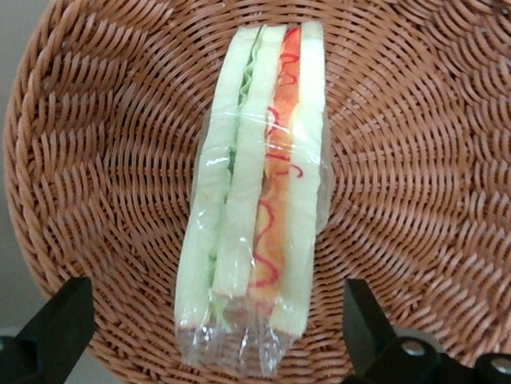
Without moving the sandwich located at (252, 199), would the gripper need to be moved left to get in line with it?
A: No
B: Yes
A
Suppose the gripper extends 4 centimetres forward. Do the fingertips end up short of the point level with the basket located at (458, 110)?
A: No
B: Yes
B
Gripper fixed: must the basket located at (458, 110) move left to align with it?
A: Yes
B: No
A
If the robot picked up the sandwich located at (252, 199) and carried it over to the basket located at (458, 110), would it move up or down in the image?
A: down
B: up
B
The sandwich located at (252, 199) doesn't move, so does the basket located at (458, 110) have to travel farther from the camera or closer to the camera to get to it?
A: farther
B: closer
B
